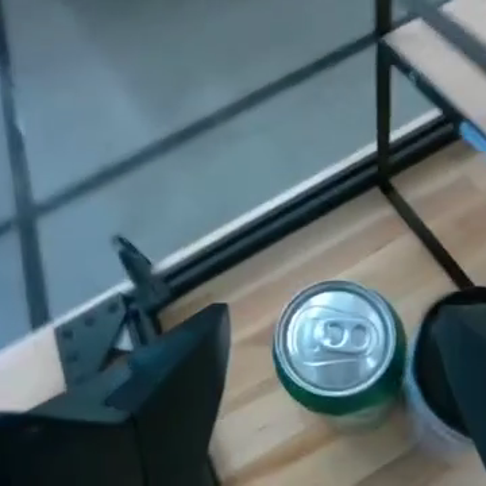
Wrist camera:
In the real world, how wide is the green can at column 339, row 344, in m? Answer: 0.062
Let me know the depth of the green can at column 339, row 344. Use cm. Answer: 20.1
